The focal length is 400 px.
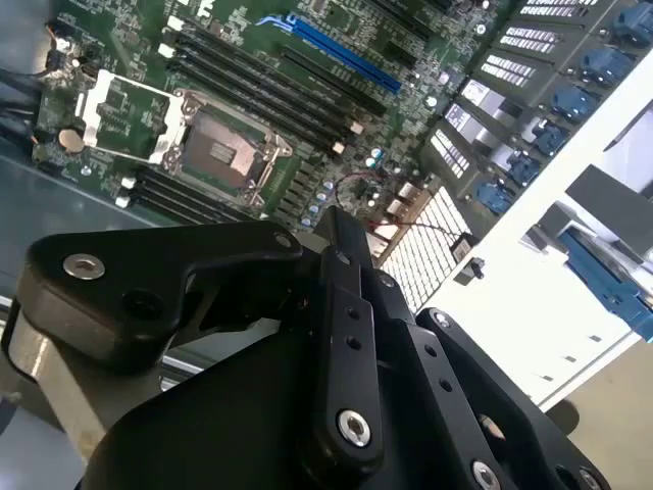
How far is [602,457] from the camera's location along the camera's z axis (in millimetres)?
2003

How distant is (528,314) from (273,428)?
472mm

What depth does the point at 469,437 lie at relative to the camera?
0.070 m

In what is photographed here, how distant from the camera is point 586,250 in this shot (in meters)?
0.336

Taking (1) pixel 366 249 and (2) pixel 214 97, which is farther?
(2) pixel 214 97

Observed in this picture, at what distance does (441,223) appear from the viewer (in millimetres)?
287

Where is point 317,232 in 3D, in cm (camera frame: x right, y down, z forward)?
(-0.3, -0.4, 15.1)

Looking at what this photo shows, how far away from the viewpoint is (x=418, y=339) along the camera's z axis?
93mm

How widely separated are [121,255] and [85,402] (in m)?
0.027

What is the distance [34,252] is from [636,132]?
0.436 m

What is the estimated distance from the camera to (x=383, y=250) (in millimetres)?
356

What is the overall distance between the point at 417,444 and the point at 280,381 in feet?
0.090

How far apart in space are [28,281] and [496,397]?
9.8 cm

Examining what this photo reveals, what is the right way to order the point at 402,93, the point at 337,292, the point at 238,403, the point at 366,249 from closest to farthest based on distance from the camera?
the point at 238,403
the point at 337,292
the point at 366,249
the point at 402,93

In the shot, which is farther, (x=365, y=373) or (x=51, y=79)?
(x=51, y=79)

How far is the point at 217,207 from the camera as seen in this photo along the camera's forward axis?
1.204ft

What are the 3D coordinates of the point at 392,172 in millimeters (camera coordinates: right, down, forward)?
(57, -62, 347)

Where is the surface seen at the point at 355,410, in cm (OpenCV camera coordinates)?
(0.5, 2.7, 6.5)

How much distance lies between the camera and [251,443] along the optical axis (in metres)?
0.061

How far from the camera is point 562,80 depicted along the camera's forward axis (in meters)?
0.207

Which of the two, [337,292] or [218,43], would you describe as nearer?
[337,292]

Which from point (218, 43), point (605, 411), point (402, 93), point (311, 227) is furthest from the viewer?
point (605, 411)

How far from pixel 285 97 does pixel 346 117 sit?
0.051 meters
